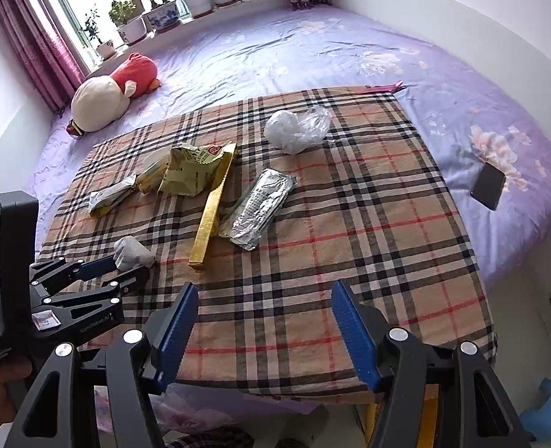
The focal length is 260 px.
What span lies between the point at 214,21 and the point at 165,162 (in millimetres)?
1652

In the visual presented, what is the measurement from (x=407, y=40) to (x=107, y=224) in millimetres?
1354

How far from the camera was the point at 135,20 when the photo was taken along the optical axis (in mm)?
1081

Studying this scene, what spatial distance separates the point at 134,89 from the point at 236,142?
99.9cm

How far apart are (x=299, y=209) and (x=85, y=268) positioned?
0.221 metres

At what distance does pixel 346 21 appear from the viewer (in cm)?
111.0

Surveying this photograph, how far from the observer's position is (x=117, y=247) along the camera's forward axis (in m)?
0.227

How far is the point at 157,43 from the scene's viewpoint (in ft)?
4.170

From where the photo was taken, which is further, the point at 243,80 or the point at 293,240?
the point at 243,80

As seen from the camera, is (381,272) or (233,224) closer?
(381,272)

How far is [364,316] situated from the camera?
0.296ft

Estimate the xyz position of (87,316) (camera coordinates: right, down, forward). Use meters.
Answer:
(-0.123, 0.062, 0.128)

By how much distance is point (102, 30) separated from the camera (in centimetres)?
106.1

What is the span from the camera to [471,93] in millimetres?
633

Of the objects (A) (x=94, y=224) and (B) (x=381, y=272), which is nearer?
(B) (x=381, y=272)

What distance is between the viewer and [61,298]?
0.451 feet

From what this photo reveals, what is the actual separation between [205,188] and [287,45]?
1.136 metres

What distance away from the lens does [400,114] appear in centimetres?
29.5

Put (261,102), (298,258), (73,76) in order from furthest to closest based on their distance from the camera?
(73,76) → (261,102) → (298,258)

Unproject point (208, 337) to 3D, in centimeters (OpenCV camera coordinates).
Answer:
(-5.4, 9.2, 19.0)

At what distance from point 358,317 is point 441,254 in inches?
5.90

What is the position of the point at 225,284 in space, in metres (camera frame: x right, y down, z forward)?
(-0.042, 0.052, 0.213)

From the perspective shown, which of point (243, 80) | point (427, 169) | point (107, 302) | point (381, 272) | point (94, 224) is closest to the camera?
point (107, 302)
